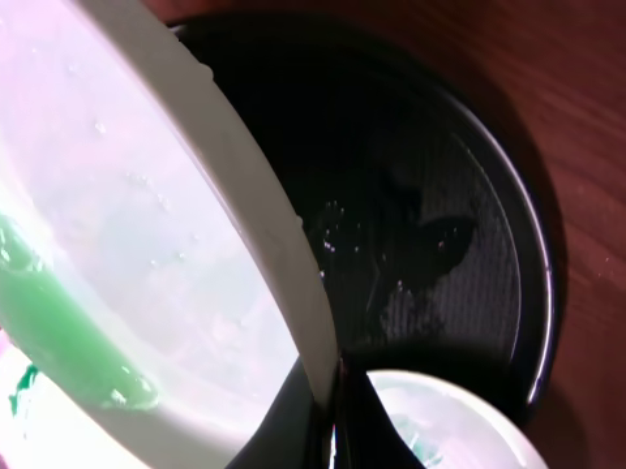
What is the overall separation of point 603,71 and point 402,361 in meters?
0.207

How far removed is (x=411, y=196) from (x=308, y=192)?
0.063m

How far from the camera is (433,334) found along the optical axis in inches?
10.74

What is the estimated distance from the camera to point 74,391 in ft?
0.545

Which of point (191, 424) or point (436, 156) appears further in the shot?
point (436, 156)

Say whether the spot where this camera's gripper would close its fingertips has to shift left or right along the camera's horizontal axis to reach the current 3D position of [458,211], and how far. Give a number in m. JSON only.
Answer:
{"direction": "right", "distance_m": 0.086}

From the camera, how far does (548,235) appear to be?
0.779 ft

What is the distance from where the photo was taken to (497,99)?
0.236 meters

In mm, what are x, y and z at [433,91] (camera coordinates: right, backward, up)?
(68, -235, 80)

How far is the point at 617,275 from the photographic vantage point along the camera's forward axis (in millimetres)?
248

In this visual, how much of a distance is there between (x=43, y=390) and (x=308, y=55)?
295mm

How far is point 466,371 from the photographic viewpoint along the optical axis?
27.4 centimetres

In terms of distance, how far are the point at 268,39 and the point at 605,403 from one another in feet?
1.017

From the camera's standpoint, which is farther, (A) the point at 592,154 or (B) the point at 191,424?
(A) the point at 592,154

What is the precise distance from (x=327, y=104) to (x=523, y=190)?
4.80 inches

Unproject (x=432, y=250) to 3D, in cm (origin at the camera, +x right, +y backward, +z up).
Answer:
(7.4, -26.0, -1.0)

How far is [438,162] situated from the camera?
246 mm

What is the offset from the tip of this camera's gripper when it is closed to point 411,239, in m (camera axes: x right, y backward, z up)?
(0.060, -0.166, 0.032)

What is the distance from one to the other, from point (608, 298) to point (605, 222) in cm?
4.9

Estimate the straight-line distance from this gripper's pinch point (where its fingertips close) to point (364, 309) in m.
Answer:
0.186

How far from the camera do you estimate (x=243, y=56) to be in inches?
9.95

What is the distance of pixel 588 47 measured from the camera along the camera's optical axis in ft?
0.727

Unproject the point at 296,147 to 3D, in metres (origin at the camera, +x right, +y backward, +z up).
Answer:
(-0.010, -0.261, 0.053)

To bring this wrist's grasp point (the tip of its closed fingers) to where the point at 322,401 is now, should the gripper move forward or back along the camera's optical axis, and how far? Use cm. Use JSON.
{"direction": "back", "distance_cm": 2.3}
